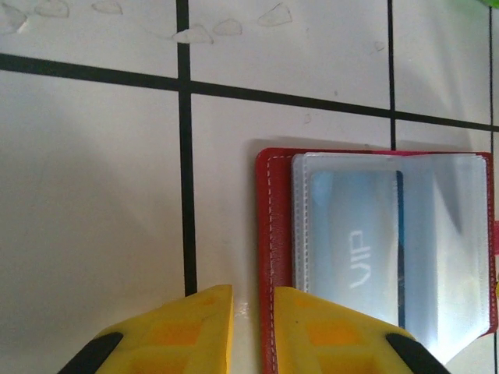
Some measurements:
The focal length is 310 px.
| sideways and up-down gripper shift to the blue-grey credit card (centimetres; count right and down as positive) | (+3.7, -1.3) |
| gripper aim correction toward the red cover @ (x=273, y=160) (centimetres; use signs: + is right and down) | (+0.7, -3.5) |
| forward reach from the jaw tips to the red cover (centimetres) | 2.7 |
